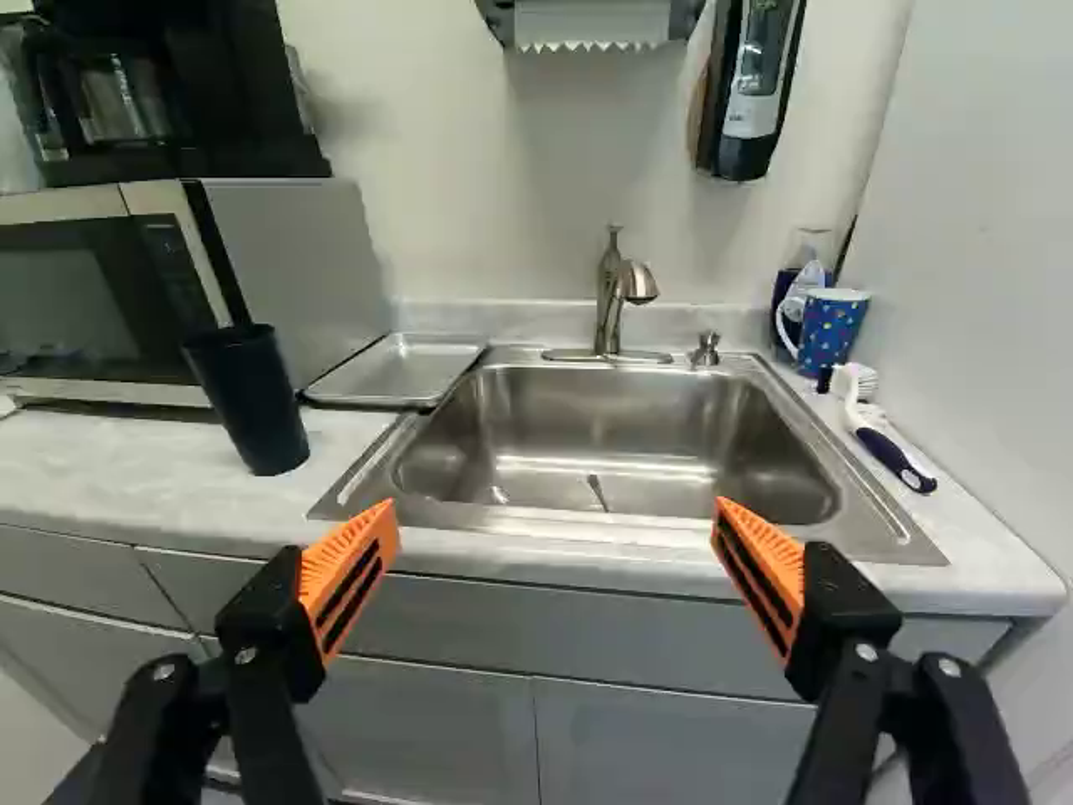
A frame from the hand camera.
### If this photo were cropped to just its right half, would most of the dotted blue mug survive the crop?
Yes.

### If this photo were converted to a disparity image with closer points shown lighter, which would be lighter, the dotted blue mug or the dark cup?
The dark cup.

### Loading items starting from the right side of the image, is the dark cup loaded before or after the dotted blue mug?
After.

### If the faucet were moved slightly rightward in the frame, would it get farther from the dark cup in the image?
Yes.

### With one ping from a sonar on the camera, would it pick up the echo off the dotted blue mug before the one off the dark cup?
No.

